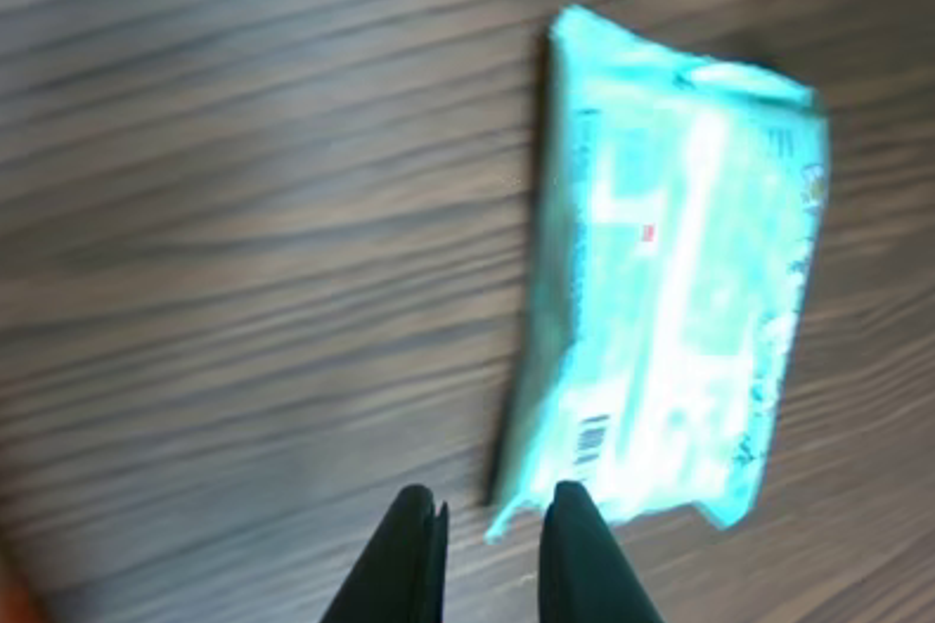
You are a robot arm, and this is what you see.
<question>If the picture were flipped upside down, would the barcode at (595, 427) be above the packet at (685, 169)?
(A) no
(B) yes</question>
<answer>B</answer>
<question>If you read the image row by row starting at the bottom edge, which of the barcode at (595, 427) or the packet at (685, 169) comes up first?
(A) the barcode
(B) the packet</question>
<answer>A</answer>
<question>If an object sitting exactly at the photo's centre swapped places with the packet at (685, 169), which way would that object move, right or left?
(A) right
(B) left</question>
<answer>A</answer>
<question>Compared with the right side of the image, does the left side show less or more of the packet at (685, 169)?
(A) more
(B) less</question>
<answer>B</answer>
